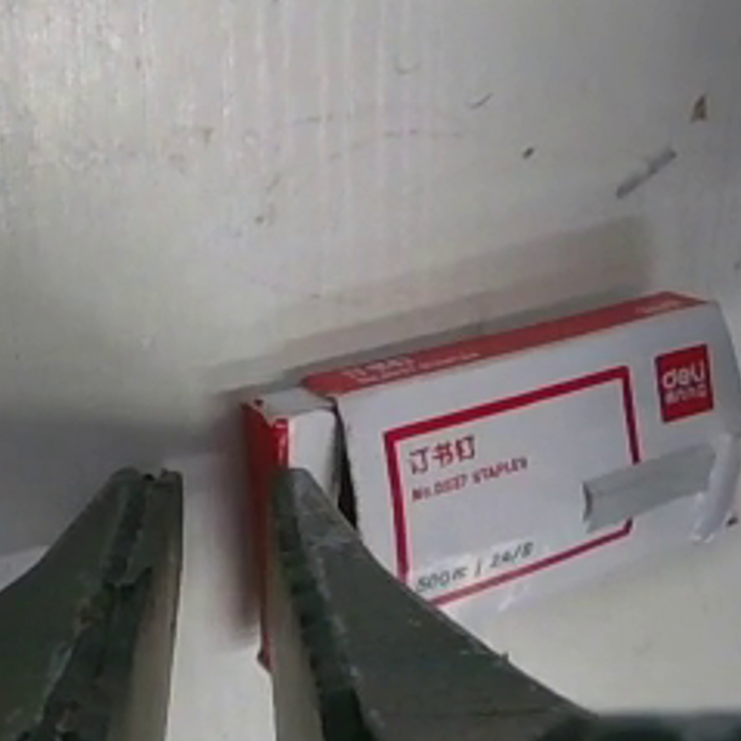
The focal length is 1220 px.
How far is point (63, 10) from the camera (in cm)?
13.2
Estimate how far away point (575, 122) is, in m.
0.174
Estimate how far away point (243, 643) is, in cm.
16.7
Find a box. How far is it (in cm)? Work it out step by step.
Position in the image: (506, 466)
Opposite edges: (469, 340), (528, 594)
Span in the image = √((528 - 469)² + (594 - 340)²) = 261 px
Real span ≈ 3.7 cm
Depth = focal length × real span / span in the image = 1220 × 3.7 / 261 = 17.3 cm
